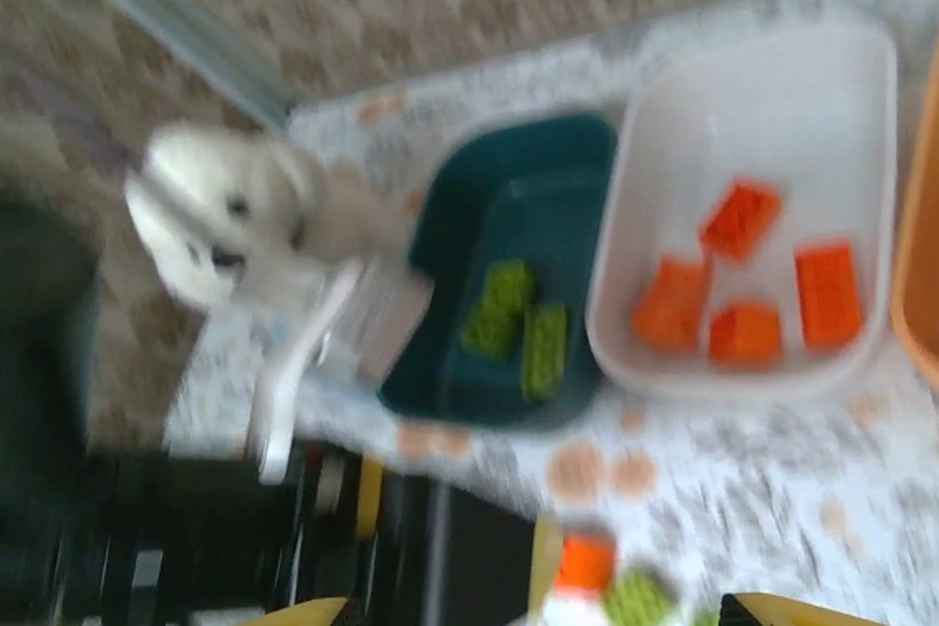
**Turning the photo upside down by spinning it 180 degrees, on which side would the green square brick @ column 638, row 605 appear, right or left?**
left

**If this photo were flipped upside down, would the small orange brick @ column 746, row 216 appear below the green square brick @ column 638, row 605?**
yes

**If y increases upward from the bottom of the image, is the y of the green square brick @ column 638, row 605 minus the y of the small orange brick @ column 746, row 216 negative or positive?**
negative

